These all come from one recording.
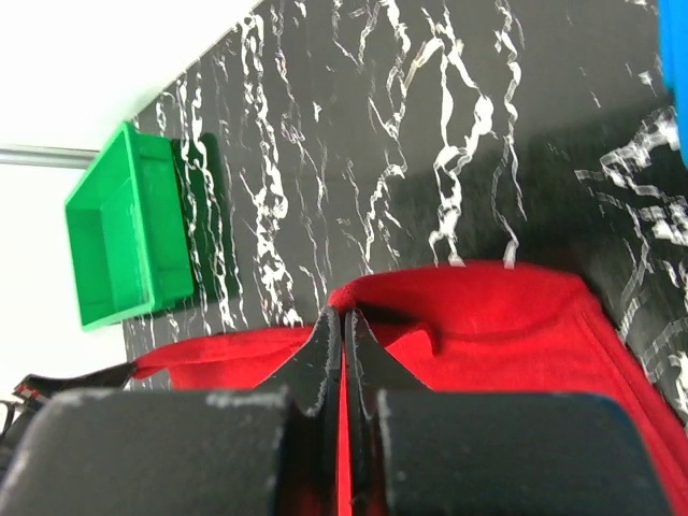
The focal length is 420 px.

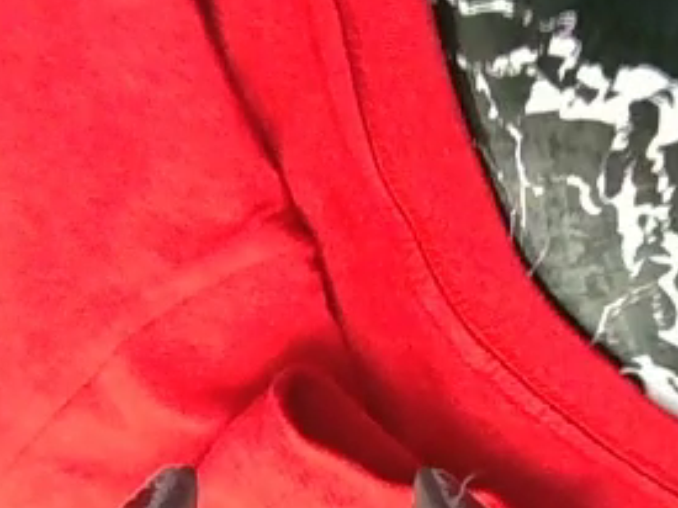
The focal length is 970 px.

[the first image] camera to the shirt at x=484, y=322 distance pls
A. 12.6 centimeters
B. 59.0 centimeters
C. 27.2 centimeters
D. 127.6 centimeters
C
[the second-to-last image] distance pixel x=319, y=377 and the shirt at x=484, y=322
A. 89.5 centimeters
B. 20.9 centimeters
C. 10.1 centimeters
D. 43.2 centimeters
B
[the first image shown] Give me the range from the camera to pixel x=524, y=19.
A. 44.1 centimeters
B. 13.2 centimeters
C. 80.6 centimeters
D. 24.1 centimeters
D
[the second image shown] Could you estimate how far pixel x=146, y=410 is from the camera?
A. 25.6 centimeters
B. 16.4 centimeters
A
